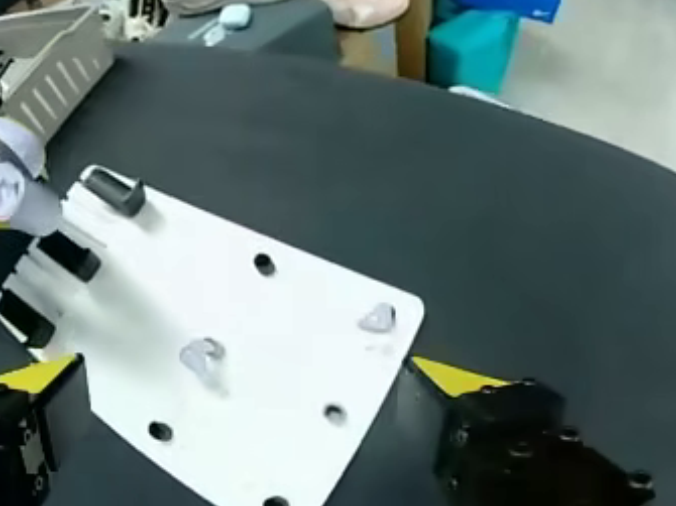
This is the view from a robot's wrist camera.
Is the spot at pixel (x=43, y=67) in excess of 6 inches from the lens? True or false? true
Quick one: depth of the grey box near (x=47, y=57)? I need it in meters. 0.312 meters or so.
